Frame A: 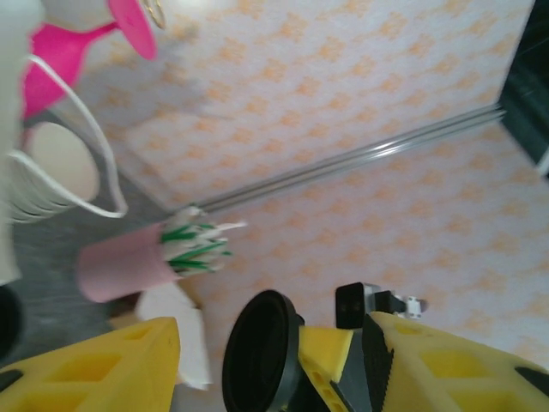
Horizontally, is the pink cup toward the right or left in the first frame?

left

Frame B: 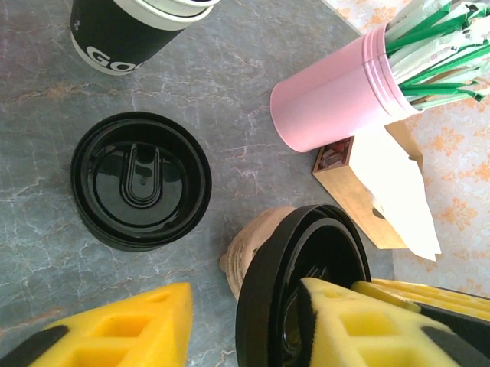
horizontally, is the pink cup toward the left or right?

right

